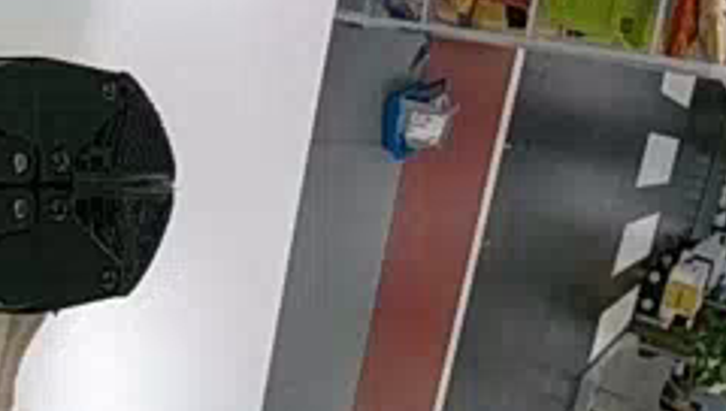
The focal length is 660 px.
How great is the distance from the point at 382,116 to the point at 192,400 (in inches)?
68.18

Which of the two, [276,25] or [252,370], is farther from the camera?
[252,370]

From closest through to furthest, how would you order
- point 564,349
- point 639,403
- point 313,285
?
point 313,285
point 564,349
point 639,403

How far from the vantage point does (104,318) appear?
0.517 meters

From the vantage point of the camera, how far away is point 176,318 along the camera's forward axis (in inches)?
22.81

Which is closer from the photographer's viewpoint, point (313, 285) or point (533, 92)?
point (313, 285)

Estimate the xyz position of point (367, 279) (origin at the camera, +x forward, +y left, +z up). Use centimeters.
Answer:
(251.2, -2.1, -28.1)

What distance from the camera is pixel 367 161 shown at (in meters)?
2.271

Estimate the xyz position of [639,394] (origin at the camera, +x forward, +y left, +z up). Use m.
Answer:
(8.830, -3.786, -2.585)

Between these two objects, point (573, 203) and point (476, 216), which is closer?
point (476, 216)

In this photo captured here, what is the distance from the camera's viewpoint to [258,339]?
0.681 m

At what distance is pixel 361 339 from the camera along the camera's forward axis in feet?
8.607

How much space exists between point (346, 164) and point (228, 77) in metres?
1.621

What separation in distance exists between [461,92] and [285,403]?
55.78 inches

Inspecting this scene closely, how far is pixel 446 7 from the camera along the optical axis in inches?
63.33

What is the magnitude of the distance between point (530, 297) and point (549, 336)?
786 millimetres

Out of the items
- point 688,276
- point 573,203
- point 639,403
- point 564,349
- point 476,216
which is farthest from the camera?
point 639,403

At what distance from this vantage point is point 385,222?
8.211ft

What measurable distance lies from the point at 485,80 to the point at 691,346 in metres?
6.684

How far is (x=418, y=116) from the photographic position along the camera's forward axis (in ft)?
7.281

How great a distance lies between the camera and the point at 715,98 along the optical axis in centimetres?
886.8

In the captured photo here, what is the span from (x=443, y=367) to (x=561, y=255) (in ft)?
5.576

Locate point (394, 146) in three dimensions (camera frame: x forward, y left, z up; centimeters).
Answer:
(225.1, -11.2, 20.4)
